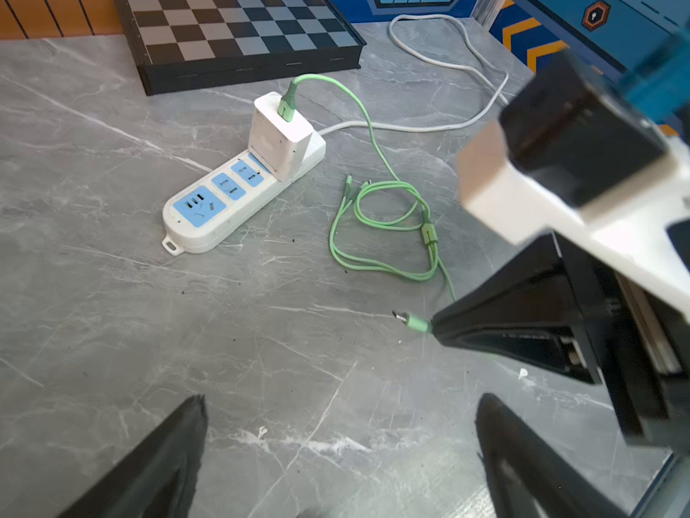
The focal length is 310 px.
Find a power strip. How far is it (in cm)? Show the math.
Position in the image: (216, 203)
Edges: (223, 164), (256, 211)
Size in the image = √((256 - 223)² + (211 - 164)²) = 57 px
Physical size ≈ 5.6 cm
Distance = focal length × physical size / size in the image = 310 × 5.6 / 57 = 30.5 cm
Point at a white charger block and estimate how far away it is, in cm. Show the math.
Position in the image: (277, 138)
Edges: (256, 155), (299, 112)
Size in the image = √((299 - 256)² + (155 - 112)²) = 61 px
Physical size ≈ 6.0 cm
Distance = focal length × physical size / size in the image = 310 × 6.0 / 61 = 30.5 cm
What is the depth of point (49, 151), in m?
0.311
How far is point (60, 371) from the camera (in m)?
0.225
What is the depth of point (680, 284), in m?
0.104
